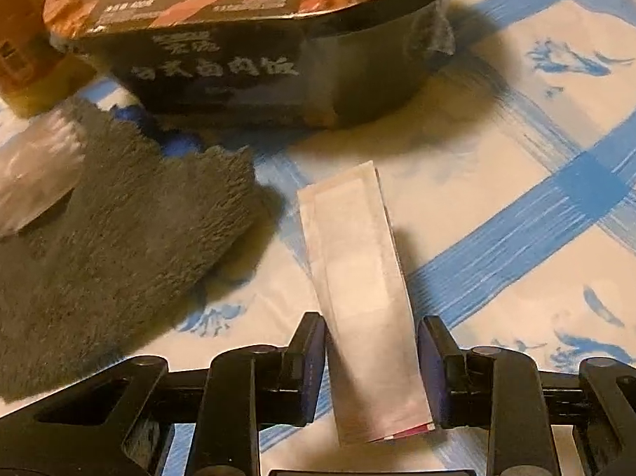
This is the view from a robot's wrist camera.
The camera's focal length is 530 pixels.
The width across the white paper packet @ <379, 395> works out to 0.03 m.
